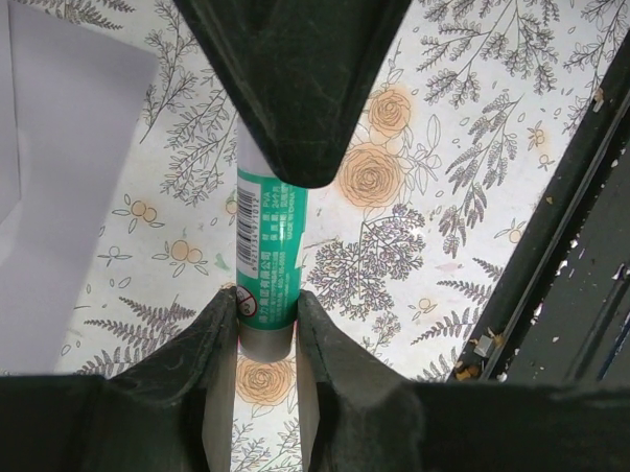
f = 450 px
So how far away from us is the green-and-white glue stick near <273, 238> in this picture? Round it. 5 inches.
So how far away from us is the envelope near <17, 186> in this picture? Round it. 10 inches.
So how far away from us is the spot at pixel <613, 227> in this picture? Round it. 12 inches.
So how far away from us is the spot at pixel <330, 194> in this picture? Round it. 11 inches.
